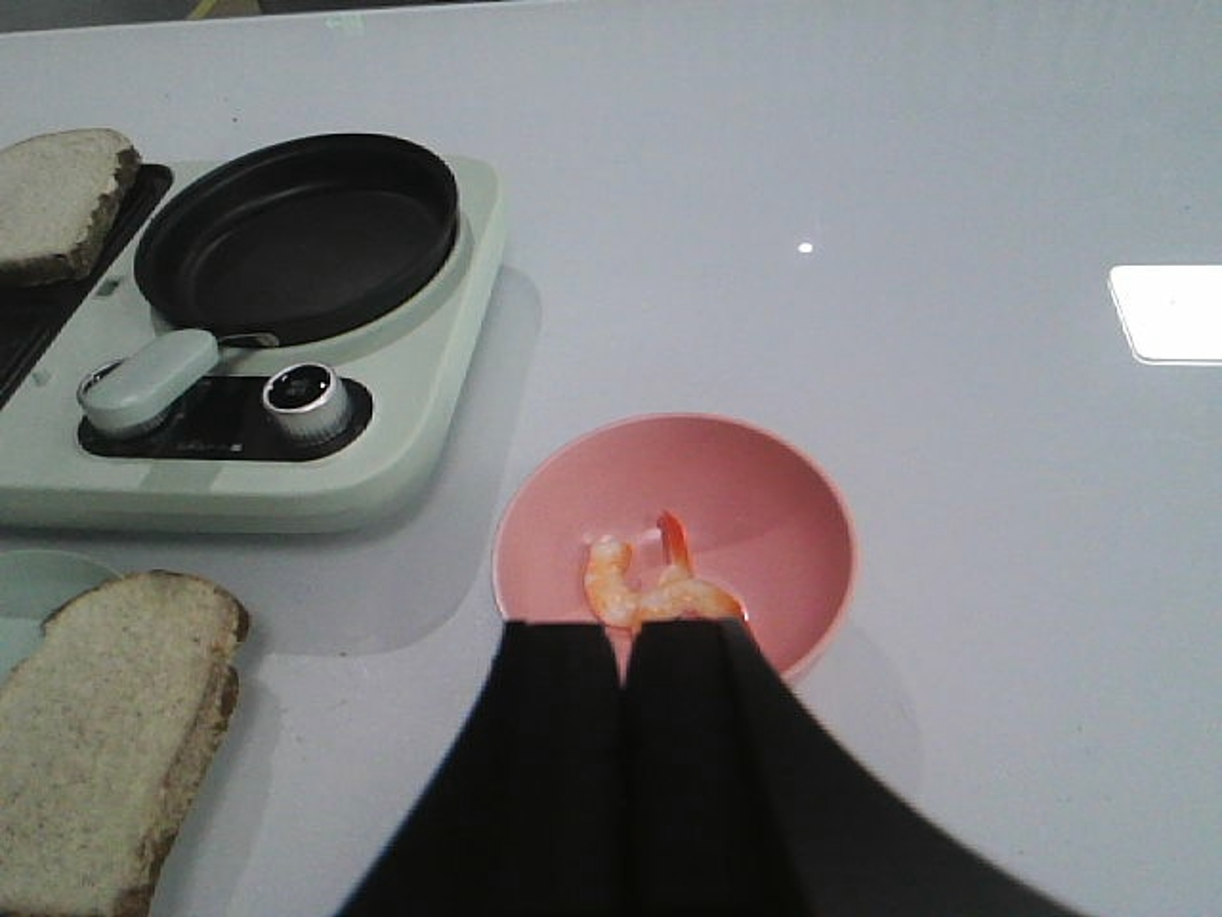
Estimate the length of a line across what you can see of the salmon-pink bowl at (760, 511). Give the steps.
Physical span: about 13.2 cm
Edge pixels: (514, 496), (854, 570)
Span in the image = sqrt((854 - 514)^2 + (570 - 496)^2) = 348 px
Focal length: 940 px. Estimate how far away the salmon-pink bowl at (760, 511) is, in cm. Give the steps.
Depth = focal length * physical span / span in the image = 940 * 13.2 / 348 = 35.7 cm
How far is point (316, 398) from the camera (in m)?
0.397
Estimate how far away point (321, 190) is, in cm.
55.2
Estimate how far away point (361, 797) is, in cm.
35.9
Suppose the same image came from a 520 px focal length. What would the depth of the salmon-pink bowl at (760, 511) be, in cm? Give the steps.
Depth = focal length * physical span / span in the image = 520 * 13.2 / 348 = 19.7 cm
